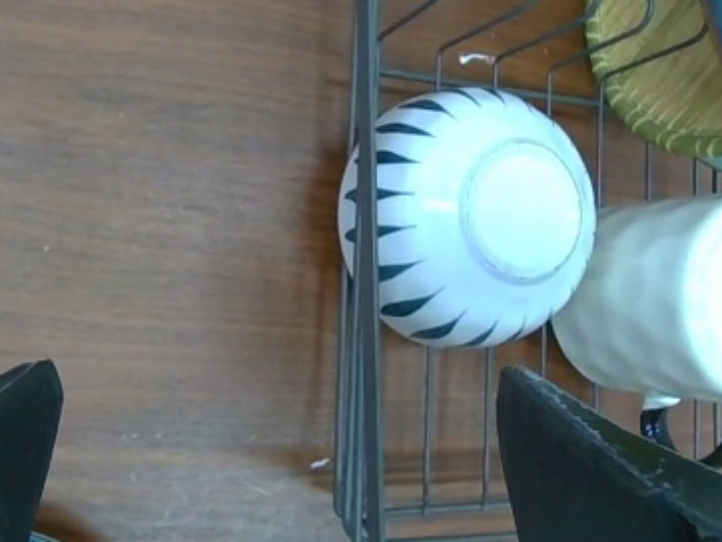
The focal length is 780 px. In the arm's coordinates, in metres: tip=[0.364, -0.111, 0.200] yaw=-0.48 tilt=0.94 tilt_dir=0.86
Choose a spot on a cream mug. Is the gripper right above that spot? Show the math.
Cream mug: pixel (711, 297)
Spot straight below the gripper: (156, 338)
Error right in the image ≈ 0.190 m
Error up in the image ≈ 0.017 m
Image right, in the arm's axes = (cos(yaw), sin(yaw)) = (cos(-0.48), sin(-0.48)) = (0.887, -0.462)
Image up, in the arm's axes = (-sin(yaw), cos(yaw)) = (0.462, 0.887)
Move = error right × image right + error up × image up = 0.190 × (0.887, -0.462) + 0.017 × (0.462, 0.887) = (0.176, -0.073) m
New position = tip + move = (0.364, -0.111) + (0.176, -0.073) = (0.540, -0.184) m
Length of the move = √(0.176² + (-0.073)²) = 0.191 m
Lined up (within 0.02 m)? 0.191 ≥ 0.02, so no
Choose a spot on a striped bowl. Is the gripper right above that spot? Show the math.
Striped bowl: pixel (485, 192)
Spot straight below the gripper: (156, 338)
Error right in the image ≈ 0.112 m
Error up in the image ≈ 0.056 m
Image right, in the arm's axes = (cos(yaw), sin(yaw)) = (cos(-0.48), sin(-0.48)) = (0.887, -0.462)
Image up, in the arm's axes = (-sin(yaw), cos(yaw)) = (0.462, 0.887)
Move = error right × image right + error up × image up = 0.112 × (0.887, -0.462) + 0.056 × (0.462, 0.887) = (0.125, -0.002) m
New position = tip + move = (0.364, -0.111) + (0.125, -0.002) = (0.489, -0.113) m
Length of the move = √(0.125² + (-0.002)²) = 0.125 m
Lined up (within 0.02 m)? 0.125 ≥ 0.02, so no
